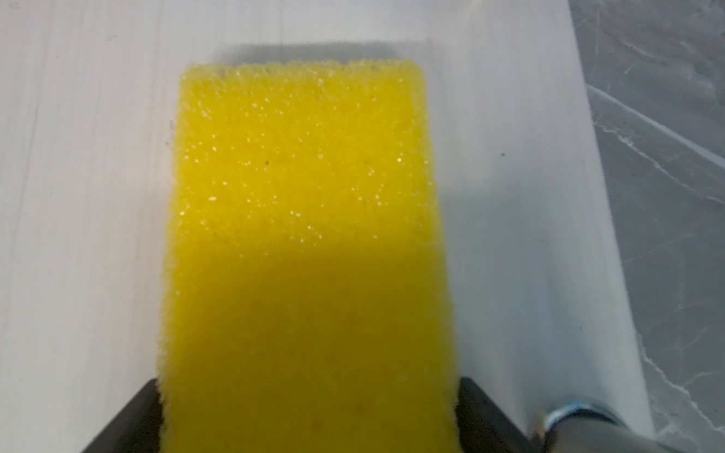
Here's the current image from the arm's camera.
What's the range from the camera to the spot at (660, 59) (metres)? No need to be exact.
0.21 metres
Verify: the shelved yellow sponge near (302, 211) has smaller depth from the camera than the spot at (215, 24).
Yes
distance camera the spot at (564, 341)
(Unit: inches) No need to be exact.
5 inches
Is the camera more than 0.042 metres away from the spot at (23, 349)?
Yes
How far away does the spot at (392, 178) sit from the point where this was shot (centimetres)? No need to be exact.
9 centimetres
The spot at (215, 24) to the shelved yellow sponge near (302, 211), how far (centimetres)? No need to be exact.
8 centimetres
